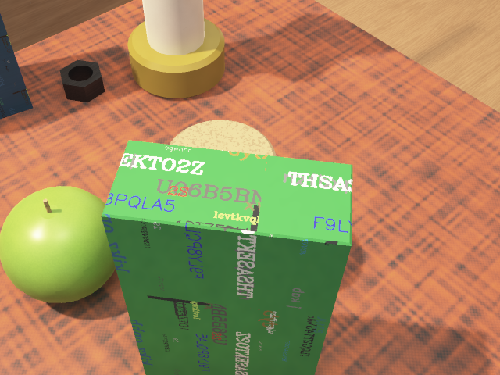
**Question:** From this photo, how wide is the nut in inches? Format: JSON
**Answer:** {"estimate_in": 1.2}

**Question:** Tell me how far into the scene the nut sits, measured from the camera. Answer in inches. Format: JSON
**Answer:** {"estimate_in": 19.9}

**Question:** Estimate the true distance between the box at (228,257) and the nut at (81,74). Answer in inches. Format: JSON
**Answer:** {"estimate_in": 13.1}

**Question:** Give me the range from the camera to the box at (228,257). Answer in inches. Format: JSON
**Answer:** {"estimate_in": 8.9}

